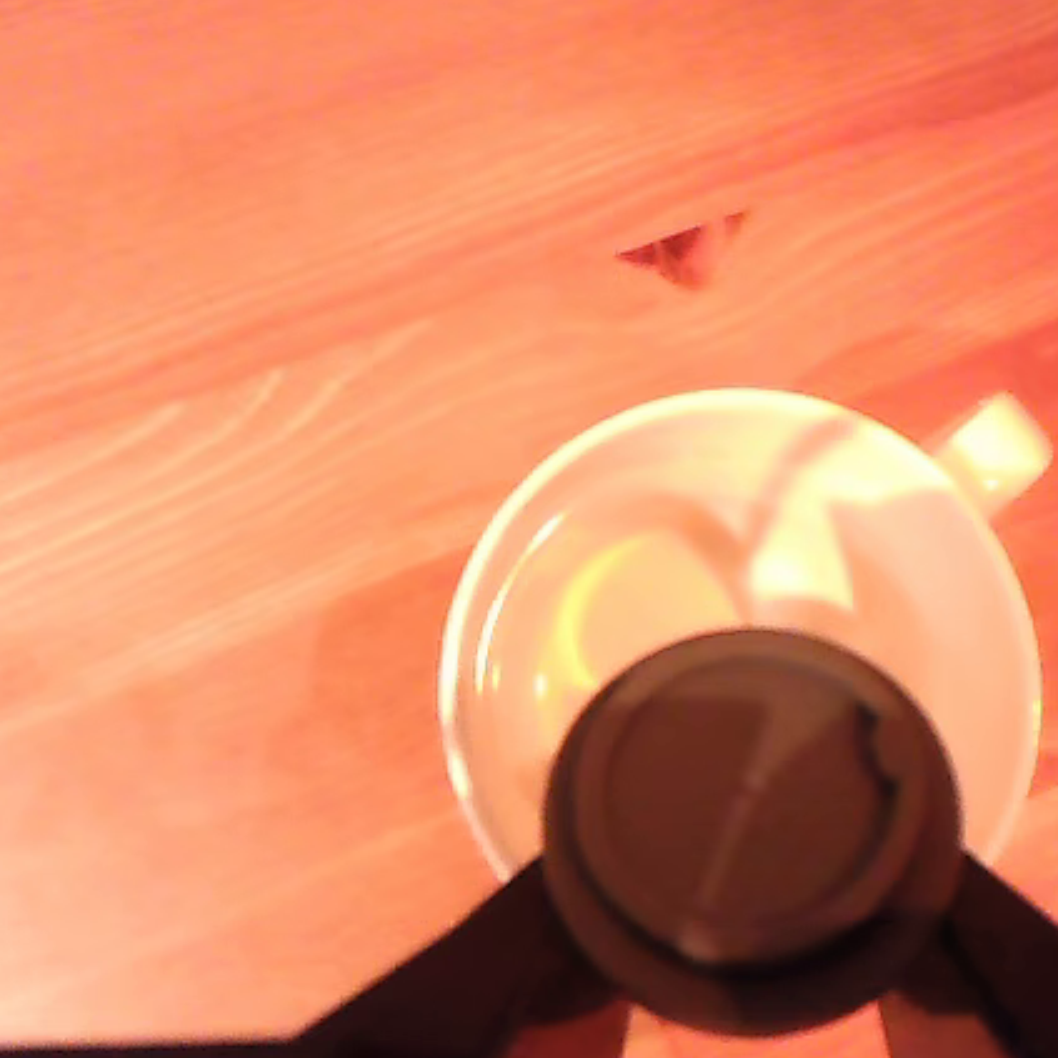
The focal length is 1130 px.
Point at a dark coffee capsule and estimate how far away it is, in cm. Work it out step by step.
Pixel: (749, 826)
Endpoints: (627, 991), (874, 666)
Size in the image = √((874 − 627)² + (991 − 666)²) = 408 px
True size ≈ 3.4 cm
Distance = focal length × true size ÷ size in the image = 1130 × 3.4 ÷ 408 = 9.4 cm
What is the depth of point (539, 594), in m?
0.172
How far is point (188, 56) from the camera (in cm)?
23.0
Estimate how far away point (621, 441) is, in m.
0.155
